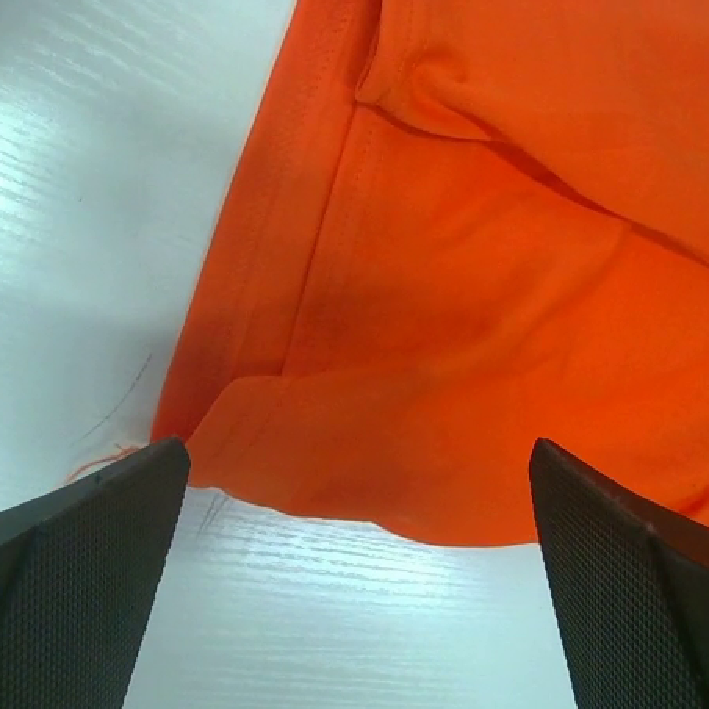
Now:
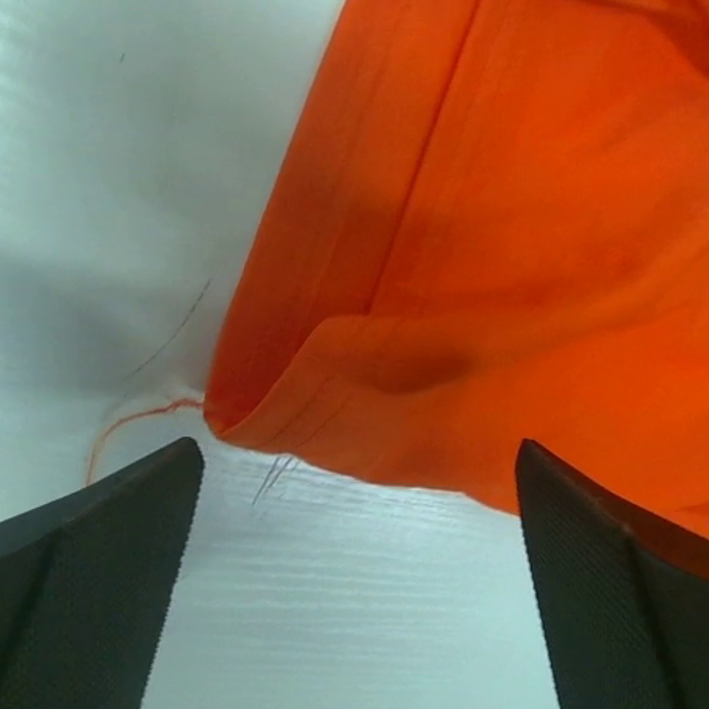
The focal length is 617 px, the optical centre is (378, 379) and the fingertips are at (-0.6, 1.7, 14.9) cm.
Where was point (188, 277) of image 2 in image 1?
[134, 353]
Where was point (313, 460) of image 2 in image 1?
[237, 492]
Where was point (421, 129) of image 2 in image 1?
[309, 235]
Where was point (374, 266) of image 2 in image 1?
[282, 338]
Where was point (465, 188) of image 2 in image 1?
[349, 277]
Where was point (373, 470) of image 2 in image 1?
[289, 501]
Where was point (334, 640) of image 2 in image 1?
[274, 668]
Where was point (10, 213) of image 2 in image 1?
out of view
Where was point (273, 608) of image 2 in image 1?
[218, 635]
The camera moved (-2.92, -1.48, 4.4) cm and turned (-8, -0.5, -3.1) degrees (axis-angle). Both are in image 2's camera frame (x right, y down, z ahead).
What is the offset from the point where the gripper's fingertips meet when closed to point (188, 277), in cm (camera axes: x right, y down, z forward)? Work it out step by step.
Match in image 1: (134, 353)
Lens distortion: small
Without the rotation = (134, 353) rotated by (8, 0.5, 3.1) degrees = (140, 253)
Parallax in x = 140 − 188 = -48 px
Pixels from centre = 140 − 378 = -238 px
Depth = (focal length × move right − pixels from centre × move ahead) / parallax = (617 × (-2.92) − (-238) × 4.4) / (-48) = (-1801.64 − (-1047.2)) / (-48) = -754.44 / (-48) = 15.7 cm
Right of the camera = (x − centre x) × depth / focal length = (188 − 378) × 15.7 / 617 = -4.8 cm
Down from the camera = (y − centre y) × depth / focal length = (277 − 379) × 15.7 / 617 = -2.6 cm
From the fingertips = (right, down, depth) − fingertips = (-4.8, -2.6, 15.7) − (-0.6, 1.7, 14.9) = (-4.2, -4.3, 0.8) cm
Between the fingers? no
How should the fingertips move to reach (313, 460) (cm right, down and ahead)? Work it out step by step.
Match in image 1: (237, 492)
Lens distortion: small
Without the rotation = (237, 492) rotated by (8, 0.5, 3.1) degrees = (241, 397)
Parallax in x = 241 − 313 = -72 px
Pixels from centre = 241 − 378 = -137 px
Depth = (focal length × move right − pixels from centre × move ahead) / parallax = (617 × (-2.92) − (-137) × 4.4) / (-72) = (-1801.64 − (-602.8)) / (-72) = -1198.84 / (-72) = 16.7 cm
Right of the camera = (x − centre x) × depth / focal length = (313 − 378) × 16.7 / 617 = -1.8 cm
Down from the camera = (y − centre y) × depth / focal length = (460 − 379) × 16.7 / 617 = 2.2 cm
From the fingertips = (right, down, depth) − fingertips = (-1.8, 2.2, 16.7) − (-0.6, 1.7, 14.9) = (-1.2, 0.5, 1.8) cm
Between the fingers? maybe
